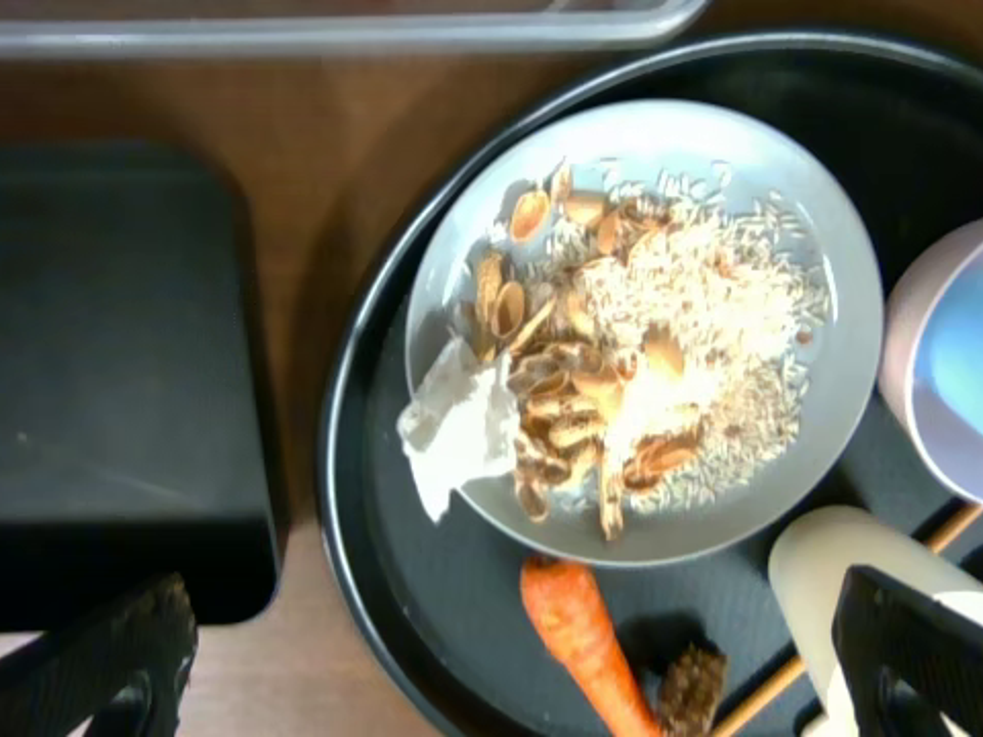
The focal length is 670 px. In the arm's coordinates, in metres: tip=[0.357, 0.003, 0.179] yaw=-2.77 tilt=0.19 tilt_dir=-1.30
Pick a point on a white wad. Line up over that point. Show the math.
White wad: pixel (447, 428)
Where the gripper would land: (509, 343)
Offset right in the image ≈ -0.022 m
Offset up in the image ≈ -0.025 m
Image right, in the arm's axes = (cos(yaw), sin(yaw)) = (cos(-2.77), sin(-2.77)) = (-0.932, -0.363)
Image up, in the arm's axes = (-sin(yaw), cos(yaw)) = (0.363, -0.932)
Move = offset right × image right + offset up × image up = -0.022 × (-0.932, -0.363) + (-0.025) × (0.363, -0.932) = (0.011, 0.031) m
Target = tip + move = (0.357, 0.003) + (0.011, 0.031) = (0.368, 0.034) m
Distance to move = √(0.011² + 0.031²) = 0.033 m
Lined up already (within 0.02 m)? 0.033 ≥ 0.02, so no
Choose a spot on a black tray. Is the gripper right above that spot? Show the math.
Black tray: pixel (48, 369)
Where the gripper would land: (509, 343)
Offset right in the image ≈ -0.193 m
Offset up in the image ≈ -0.016 m
Image right, in the arm's axes = (cos(yaw), sin(yaw)) = (cos(-2.77), sin(-2.77)) = (-0.932, -0.363)
Image up, in the arm's axes = (-sin(yaw), cos(yaw)) = (0.363, -0.932)
Move = offset right × image right + offset up × image up = -0.193 × (-0.932, -0.363) + (-0.016) × (0.363, -0.932) = (0.174, 0.085) m
Target = tip + move = (0.357, 0.003) + (0.174, 0.085) = (0.531, 0.088) m
Distance to move = √(0.174² + 0.085²) = 0.194 m
Lined up (within 0.02 m)? 0.194 ≥ 0.02, so no
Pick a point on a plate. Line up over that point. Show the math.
Plate: pixel (842, 244)
Where the gripper would land: (509, 343)
Offset right in the image ≈ 0.129 m
Offset up in the image ≈ 0.038 m
Image right, in the arm's axes = (cos(yaw), sin(yaw)) = (cos(-2.77), sin(-2.77)) = (-0.932, -0.363)
Image up, in the arm's axes = (-sin(yaw), cos(yaw)) = (0.363, -0.932)
Move = offset right × image right + offset up × image up = 0.129 × (-0.932, -0.363) + 0.038 × (0.363, -0.932) = (-0.106, -0.082) m
Target = tip + move = (0.357, 0.003) + (-0.106, -0.082) = (0.251, -0.079) m
Distance to move = √((-0.106)² + (-0.082)²) = 0.134 m
Lined up already (within 0.02 m)? 0.134 ≥ 0.02, so no
